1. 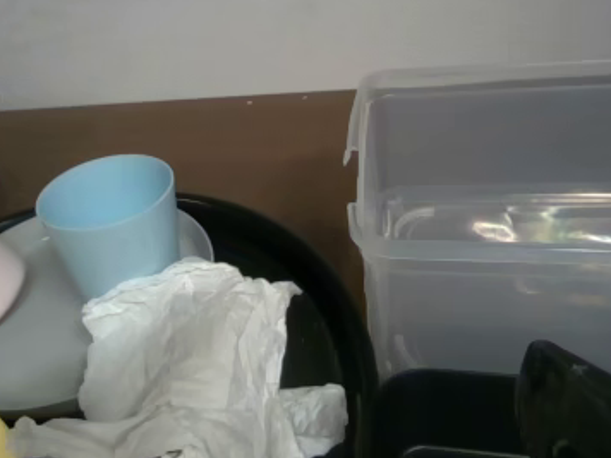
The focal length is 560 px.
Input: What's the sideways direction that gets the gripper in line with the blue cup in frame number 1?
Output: left
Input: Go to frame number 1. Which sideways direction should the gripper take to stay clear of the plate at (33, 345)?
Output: right
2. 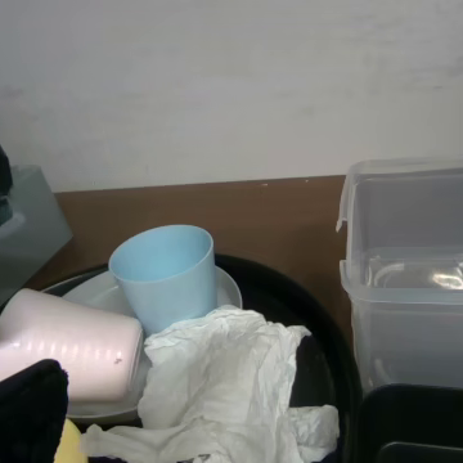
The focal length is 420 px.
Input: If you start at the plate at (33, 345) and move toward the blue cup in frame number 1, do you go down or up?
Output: up
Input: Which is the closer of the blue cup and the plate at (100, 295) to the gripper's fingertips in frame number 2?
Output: blue cup
